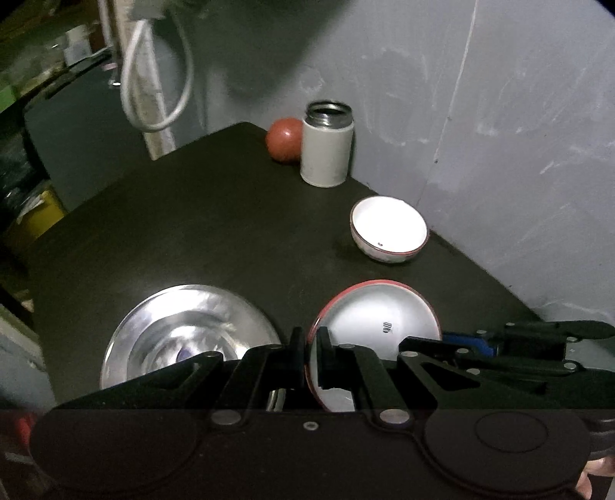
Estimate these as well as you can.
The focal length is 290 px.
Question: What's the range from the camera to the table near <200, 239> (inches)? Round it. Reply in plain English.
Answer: The depth of the table near <200, 239> is 13 inches.

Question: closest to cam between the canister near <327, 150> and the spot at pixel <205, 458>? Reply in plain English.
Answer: Measured from the camera, the closer of the canister near <327, 150> and the spot at pixel <205, 458> is the spot at pixel <205, 458>.

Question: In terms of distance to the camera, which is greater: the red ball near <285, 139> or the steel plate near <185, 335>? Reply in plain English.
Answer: Between the red ball near <285, 139> and the steel plate near <185, 335>, the more distant from the lens is the red ball.

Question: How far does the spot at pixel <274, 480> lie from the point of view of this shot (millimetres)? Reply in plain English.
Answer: Measured from the camera, the spot at pixel <274, 480> is 39 millimetres away.

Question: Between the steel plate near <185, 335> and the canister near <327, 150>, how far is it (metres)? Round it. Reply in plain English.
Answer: The direct distance between the canister near <327, 150> and the steel plate near <185, 335> works out to 0.27 metres.

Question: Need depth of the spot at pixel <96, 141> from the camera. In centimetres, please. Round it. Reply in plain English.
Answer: From the lens, the spot at pixel <96, 141> is about 75 centimetres away.

